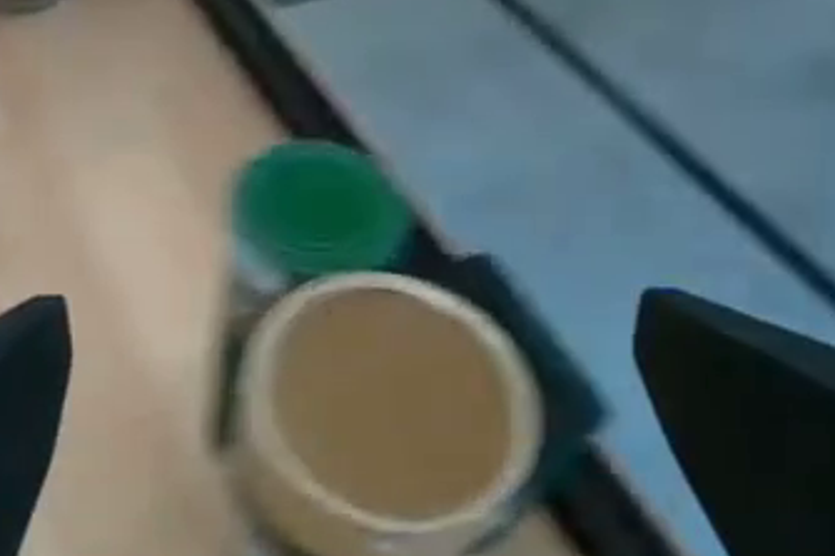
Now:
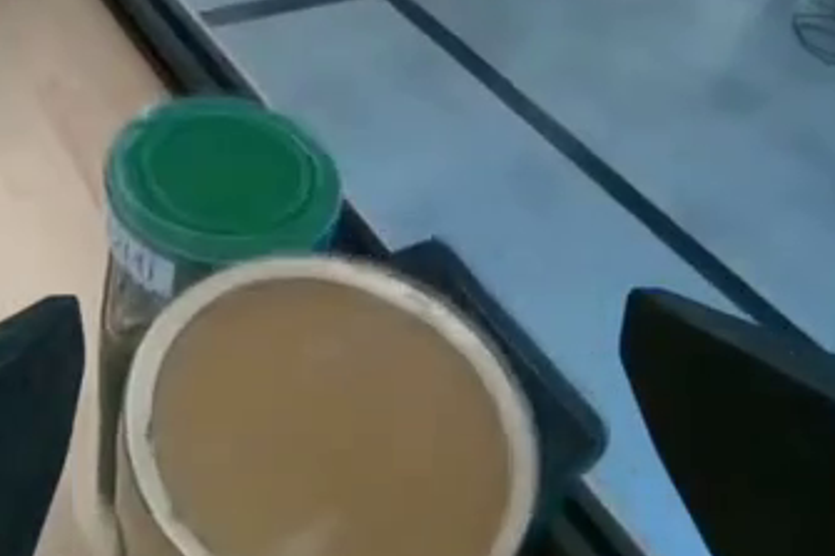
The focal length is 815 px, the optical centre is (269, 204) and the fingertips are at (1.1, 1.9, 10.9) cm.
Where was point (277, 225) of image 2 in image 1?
[355, 247]
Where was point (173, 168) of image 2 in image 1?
[281, 199]
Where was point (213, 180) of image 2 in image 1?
[307, 212]
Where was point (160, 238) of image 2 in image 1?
[268, 250]
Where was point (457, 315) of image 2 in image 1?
[486, 318]
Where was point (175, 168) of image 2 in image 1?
[283, 199]
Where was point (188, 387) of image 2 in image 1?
[291, 368]
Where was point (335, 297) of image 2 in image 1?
[395, 303]
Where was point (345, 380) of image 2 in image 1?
[400, 362]
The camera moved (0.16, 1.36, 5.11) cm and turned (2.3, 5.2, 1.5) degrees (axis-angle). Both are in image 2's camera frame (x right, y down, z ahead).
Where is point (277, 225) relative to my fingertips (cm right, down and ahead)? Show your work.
In image 1: (355, 247)
Lens distortion: small
With the camera's turn undone = (355, 247) rotated by (-2.3, -5.2, -1.5) degrees = (282, 278)
Disparity in y = 278 - 225 = 53 px
Pixels from centre = 278 - 204 = 74 px
Depth = (focal length × move down - pixels from centre × move ahead) / disparity = (815 × 1.36 - 74 × 5.11) / 53 = (1108.4 - 378.14) / 53 = 730.26 / 53 = 13.8 cm
Right of the camera = (x - centre x) × depth / focal length = (277 - 269) × 13.8 / 815 = 0.1 cm
Down from the camera = (y - centre y) × depth / focal length = (225 - 204) × 13.8 / 815 = 0.4 cm
From the fingertips = (right, down, depth) - fingertips = (0.1, 0.4, 13.8) - (1.1, 1.9, 10.9) = (-1.0, -1.5, 2.9) cm
Would closing now pinch that exact spot? no
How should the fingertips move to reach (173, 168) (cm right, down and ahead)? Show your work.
In image 1: (281, 199)
Lens distortion: small
With the camera's turn undone = (281, 199) rotated by (-2.3, -5.2, -1.5) degrees = (207, 232)
Disparity in y = 232 - 168 = 64 px
Pixels from centre = 232 - 204 = 28 px
Depth = (focal length × move down - pixels from centre × move ahead) / disparity = (815 × 1.36 - 28 × 5.11) / 64 = (1108.4 - 143.08) / 64 = 965.32 / 64 = 15.1 cm
Right of the camera = (x - centre x) × depth / focal length = (173 - 269) × 15.1 / 815 = -1.8 cm
Down from the camera = (y - centre y) × depth / focal length = (168 - 204) × 15.1 / 815 = -0.7 cm
From the fingertips = (right, down, depth) - fingertips = (-1.8, -0.7, 15.1) - (1.1, 1.9, 10.9) = (-2.9, -2.6, 4.2) cm
Would closing now pinch that exact spot? no
